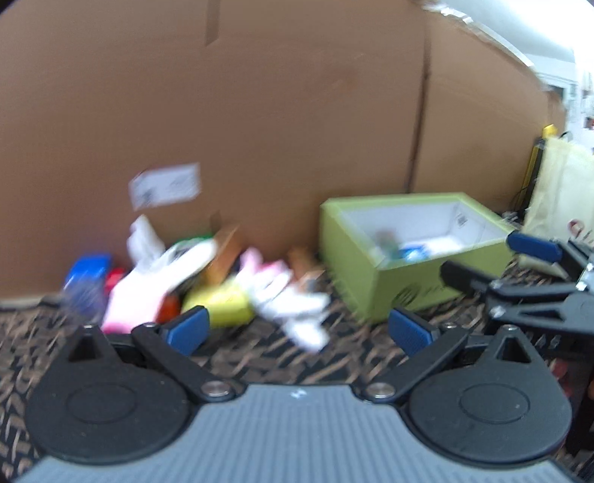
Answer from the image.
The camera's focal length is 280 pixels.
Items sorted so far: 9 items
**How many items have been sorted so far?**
9 items

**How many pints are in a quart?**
There are two pints in a quart.

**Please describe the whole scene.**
A gripper with black and blue parts reaches toward a pile of colourful items and an open green box with a white inside. Large sheets of brown cardboard stand behind them, and part of another black and blue device shows at the right. The picture is rather blurry.

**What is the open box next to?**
The open box is next to a pile of mixed, colourful items.

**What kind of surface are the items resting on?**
They are resting on a dark surface with a brown and tan pattern.

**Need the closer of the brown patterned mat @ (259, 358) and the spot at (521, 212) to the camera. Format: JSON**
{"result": "brown patterned mat @ (259, 358)"}

